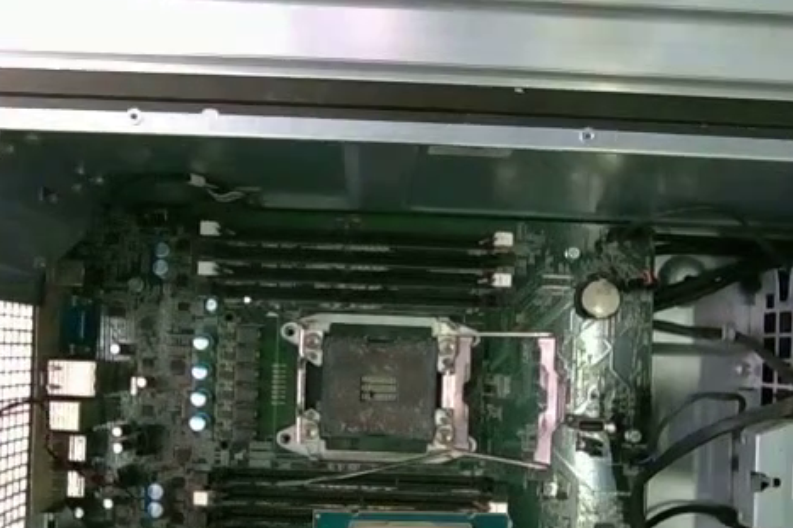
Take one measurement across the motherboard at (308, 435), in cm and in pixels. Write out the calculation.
Actual size ~ 28.7 cm
Endpoints: (78, 431), (643, 442)
Apparent size = sqrt((643 - 78)**2 + (442 - 431)**2) = 565 px
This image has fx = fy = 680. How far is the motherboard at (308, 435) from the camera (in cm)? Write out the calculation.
Depth = focal length * actual size / apparent size = 680 * 28.7 / 565 = 34.5 cm
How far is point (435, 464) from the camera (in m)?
0.35
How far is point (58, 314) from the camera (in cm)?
33.3
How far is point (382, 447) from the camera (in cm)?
34.9
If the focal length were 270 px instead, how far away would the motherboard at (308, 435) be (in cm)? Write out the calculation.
Depth = focal length * actual size / apparent size = 270 * 28.7 / 565 = 13.7 cm
